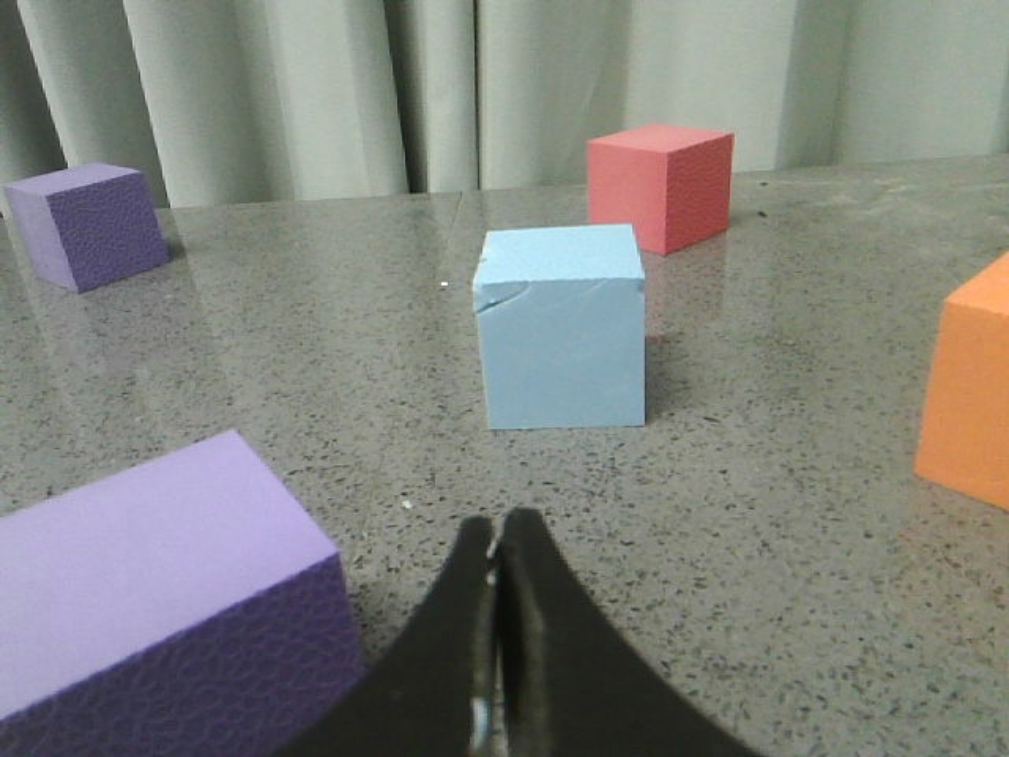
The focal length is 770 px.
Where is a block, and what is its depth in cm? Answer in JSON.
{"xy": [558, 292], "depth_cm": 27.2}
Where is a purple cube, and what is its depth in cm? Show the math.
Location: (85, 220)
Endpoints: (69, 168), (107, 281)
Size in pixels = √((107 − 69)² + (281 − 168)²) = 119 px
True size ≈ 7.5 cm
Depth = focal length × true size / size in pixels = 770 × 7.5 / 119 = 48.5 cm
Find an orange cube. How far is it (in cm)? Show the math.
Location: (965, 425)
Endpoints: (961, 286), (961, 491)
Size in pixels = 491 − 286 = 205 px
True size ≈ 6.3 cm
Depth = focal length × true size / size in pixels = 770 × 6.3 / 205 = 23.7 cm
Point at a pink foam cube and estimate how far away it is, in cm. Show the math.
Location: (659, 177)
Endpoints: (588, 185), (729, 192)
Size in pixels = √((729 − 588)² + (192 − 185)²) = 141 px
True size ≈ 8.4 cm
Depth = focal length × true size / size in pixels = 770 × 8.4 / 141 = 45.9 cm
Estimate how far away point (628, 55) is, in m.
0.598
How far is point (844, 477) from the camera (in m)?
0.253
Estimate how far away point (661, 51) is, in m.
0.589
